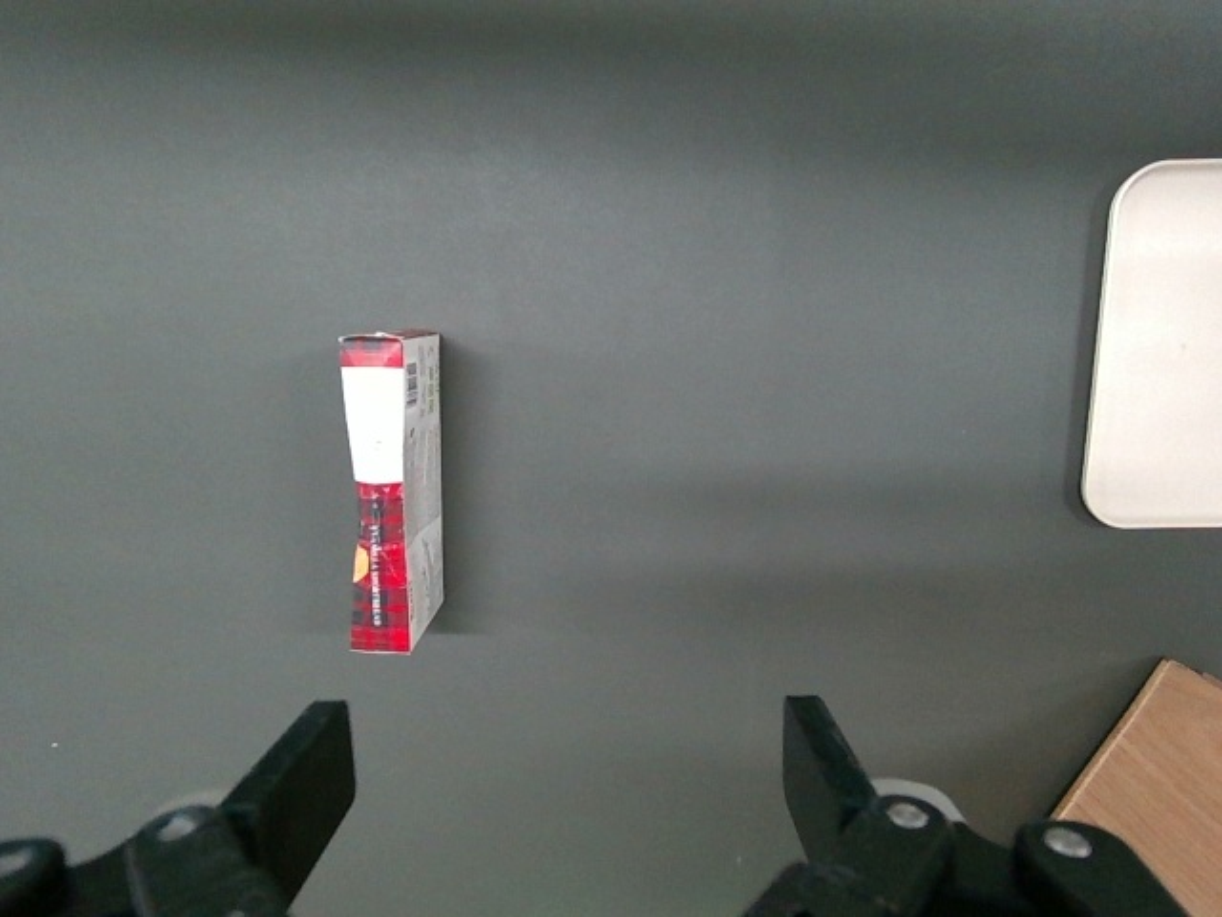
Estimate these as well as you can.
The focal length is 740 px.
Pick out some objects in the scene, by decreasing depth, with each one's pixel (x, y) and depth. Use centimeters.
brown wooden block: [1156, 782]; 55.6 cm
white tray: [1154, 447]; 55.2 cm
red white box: [390, 381]; 44.1 cm

